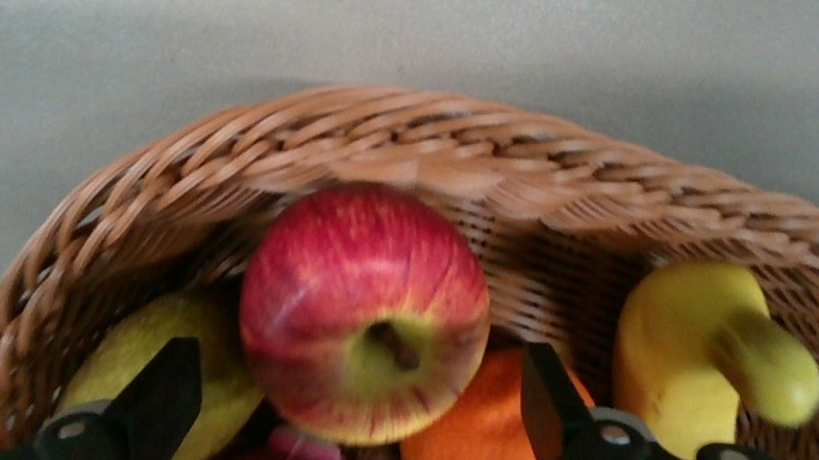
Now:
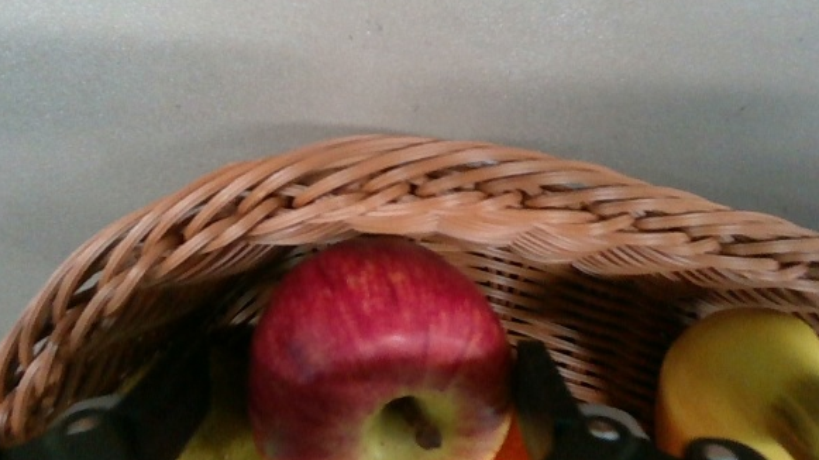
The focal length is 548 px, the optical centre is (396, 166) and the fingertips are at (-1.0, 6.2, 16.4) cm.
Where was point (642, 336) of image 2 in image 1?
[601, 289]
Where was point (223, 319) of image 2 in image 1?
[210, 265]
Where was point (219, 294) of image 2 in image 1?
[208, 239]
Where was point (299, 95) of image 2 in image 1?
[288, 52]
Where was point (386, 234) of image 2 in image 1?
[370, 182]
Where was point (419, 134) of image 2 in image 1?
[401, 86]
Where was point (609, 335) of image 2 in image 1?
[573, 288]
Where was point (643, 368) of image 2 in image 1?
[603, 320]
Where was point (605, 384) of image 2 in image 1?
[568, 335]
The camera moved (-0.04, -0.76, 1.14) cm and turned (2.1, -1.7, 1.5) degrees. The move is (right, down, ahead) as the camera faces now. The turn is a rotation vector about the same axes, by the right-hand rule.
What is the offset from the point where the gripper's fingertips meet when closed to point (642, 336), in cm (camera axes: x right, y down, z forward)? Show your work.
Match in image 1: (601, 289)
Lens distortion: small
Without the rotation = (601, 289) rotated by (-2.1, 1.7, -1.5) degrees = (625, 306)
Disparity in y = 306 − 336 = -30 px
Pixels from centre = 306 − 166 = 140 px
Depth = (focal length × move down − pixels from centre × move ahead) / disparity = (548 × (-0.76) − 140 × 1.14) / (-30) = (-416.48 − 159.6) / (-30) = -576.08 / (-30) = 19.2 cm
Right of the camera = (x − centre x) × depth / focal length = (642 − 396) × 19.2 / 548 = 8.6 cm
Down from the camera = (y − centre y) × depth / focal length = (336 − 166) × 19.2 / 548 = 6.0 cm
From the fingertips = (right, down, depth) − fingertips = (8.6, 6.0, 19.2) − (-1.0, 6.2, 16.4) = (9.6, -0.2, 2.8) cm
If I closed now, would that point be between the fingertips? no
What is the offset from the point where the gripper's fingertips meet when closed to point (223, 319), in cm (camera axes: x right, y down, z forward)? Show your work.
Match in image 1: (210, 265)
Lens distortion: small
Without the rotation = (210, 265) rotated by (-2.1, 1.7, -1.5) degrees = (230, 289)
Disparity in y = 289 − 319 = -30 px
Pixels from centre = 289 − 166 = 123 px
Depth = (focal length × move down − pixels from centre × move ahead) / disparity = (548 × (-0.76) − 123 × 1.14) / (-30) = (-416.48 − 140.22) / (-30) = -556.7 / (-30) = 18.6 cm
Right of the camera = (x − centre x) × depth / focal length = (223 − 396) × 18.6 / 548 = -5.9 cm
Down from the camera = (y − centre y) × depth / focal length = (319 − 166) × 18.6 / 548 = 5.2 cm
From the fingertips = (right, down, depth) − fingertips = (-5.9, 5.2, 18.6) − (-1.0, 6.2, 16.4) = (-4.9, -1.0, 2.2) cm
If I closed now, would that point be between the fingertips? no
